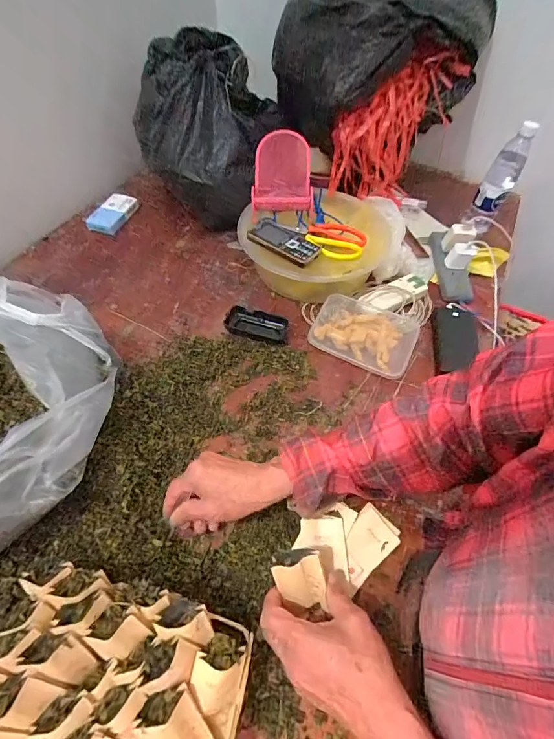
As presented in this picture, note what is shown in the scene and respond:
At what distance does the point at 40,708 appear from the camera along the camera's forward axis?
1.023 ft

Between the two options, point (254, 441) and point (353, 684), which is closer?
point (353, 684)

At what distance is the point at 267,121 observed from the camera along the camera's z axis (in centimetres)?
77.2

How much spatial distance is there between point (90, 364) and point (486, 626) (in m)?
0.494

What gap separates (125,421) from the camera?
1.691ft

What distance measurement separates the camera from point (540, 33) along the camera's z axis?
0.618 m

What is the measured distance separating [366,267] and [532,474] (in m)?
0.424

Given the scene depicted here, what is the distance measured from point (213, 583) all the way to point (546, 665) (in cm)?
32.5

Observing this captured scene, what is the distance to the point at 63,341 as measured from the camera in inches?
18.58

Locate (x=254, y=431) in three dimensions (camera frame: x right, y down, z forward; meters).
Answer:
(-0.034, 0.093, 0.558)

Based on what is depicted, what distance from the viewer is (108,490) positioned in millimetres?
448

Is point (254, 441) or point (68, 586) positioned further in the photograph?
point (254, 441)

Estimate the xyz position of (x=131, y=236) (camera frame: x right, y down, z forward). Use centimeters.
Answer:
(-31.2, -28.5, 79.9)

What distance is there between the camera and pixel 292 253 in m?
0.615

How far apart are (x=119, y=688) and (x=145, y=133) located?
2.943 ft

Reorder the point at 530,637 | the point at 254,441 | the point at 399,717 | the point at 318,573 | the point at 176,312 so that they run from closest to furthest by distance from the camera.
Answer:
1. the point at 530,637
2. the point at 399,717
3. the point at 318,573
4. the point at 254,441
5. the point at 176,312

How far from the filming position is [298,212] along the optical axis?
0.693 m

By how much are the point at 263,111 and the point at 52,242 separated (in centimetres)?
50.6

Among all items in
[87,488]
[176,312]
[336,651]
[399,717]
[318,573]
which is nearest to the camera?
[399,717]

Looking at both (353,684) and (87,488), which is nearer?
(353,684)

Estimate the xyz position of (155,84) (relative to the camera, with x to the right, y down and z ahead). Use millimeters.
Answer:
(-240, -562, 734)

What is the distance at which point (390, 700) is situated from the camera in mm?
298

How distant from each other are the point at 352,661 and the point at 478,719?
0.096 meters
